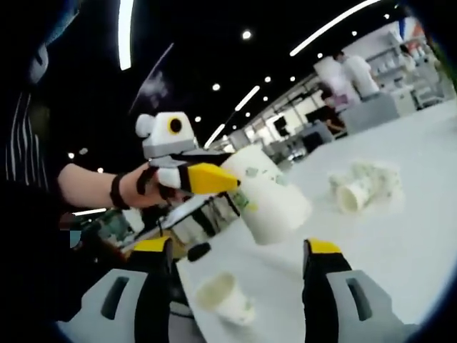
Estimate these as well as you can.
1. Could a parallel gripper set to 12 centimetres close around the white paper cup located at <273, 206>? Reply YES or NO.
YES
